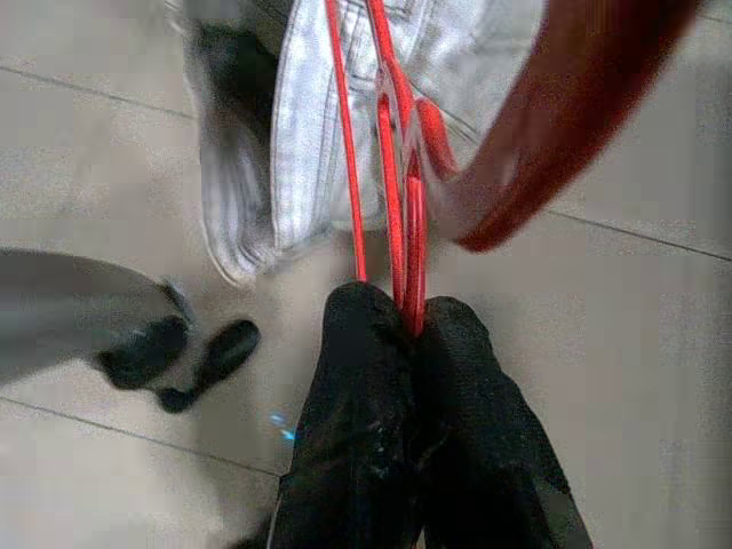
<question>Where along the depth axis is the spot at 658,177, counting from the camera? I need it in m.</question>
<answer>0.825 m</answer>
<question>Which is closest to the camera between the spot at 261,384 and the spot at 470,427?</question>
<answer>the spot at 470,427</answer>
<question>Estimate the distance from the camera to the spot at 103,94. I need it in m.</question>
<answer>0.844 m</answer>
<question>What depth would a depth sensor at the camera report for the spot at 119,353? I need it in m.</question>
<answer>0.412 m</answer>
